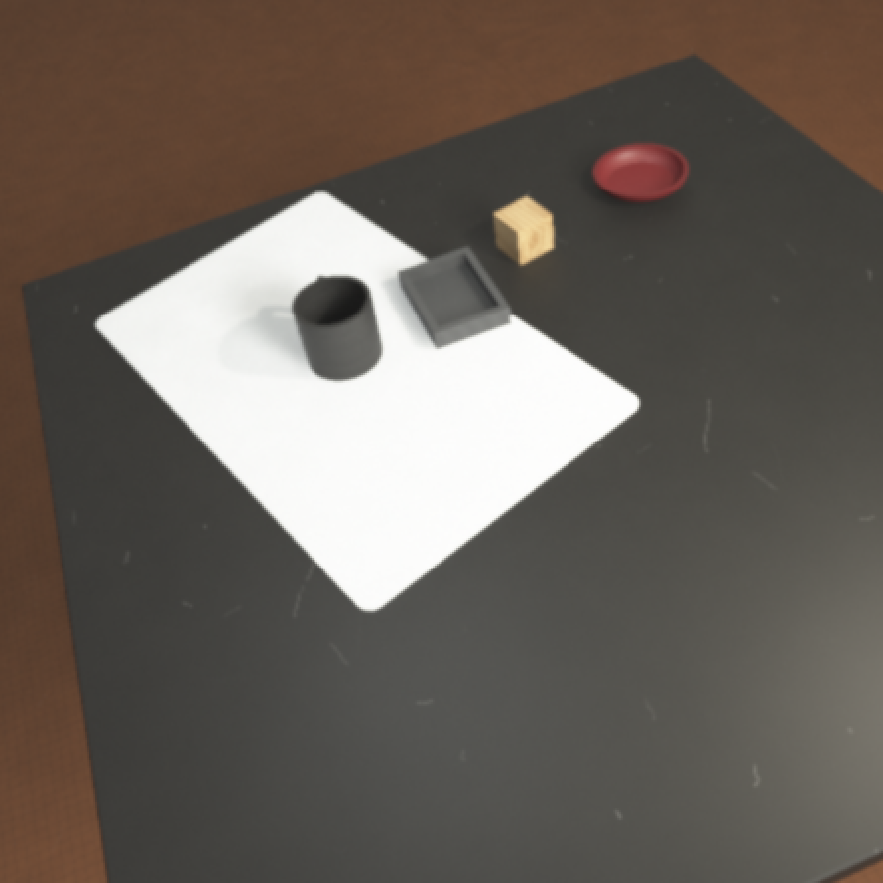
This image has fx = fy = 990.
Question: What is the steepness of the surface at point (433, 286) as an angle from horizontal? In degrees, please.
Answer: 1 deg

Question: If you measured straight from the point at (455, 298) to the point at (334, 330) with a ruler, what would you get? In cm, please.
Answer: 16 centimeters

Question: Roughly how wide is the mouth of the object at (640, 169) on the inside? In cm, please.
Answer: 10 centimeters

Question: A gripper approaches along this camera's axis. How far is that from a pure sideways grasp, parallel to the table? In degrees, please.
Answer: 49 deg

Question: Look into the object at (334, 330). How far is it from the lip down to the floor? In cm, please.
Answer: 7 centimeters

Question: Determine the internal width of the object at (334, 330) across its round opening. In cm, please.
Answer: 7 centimeters

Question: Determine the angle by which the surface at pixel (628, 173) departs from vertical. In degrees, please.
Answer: 88 deg

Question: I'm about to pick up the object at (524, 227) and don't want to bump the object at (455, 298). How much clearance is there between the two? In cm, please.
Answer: 4 centimeters

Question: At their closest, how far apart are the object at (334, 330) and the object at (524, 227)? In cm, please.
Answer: 18 centimeters

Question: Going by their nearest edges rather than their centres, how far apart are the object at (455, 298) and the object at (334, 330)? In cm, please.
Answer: 5 centimeters

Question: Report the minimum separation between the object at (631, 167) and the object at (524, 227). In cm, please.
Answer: 9 centimeters

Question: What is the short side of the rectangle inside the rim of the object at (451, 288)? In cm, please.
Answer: 7 centimeters

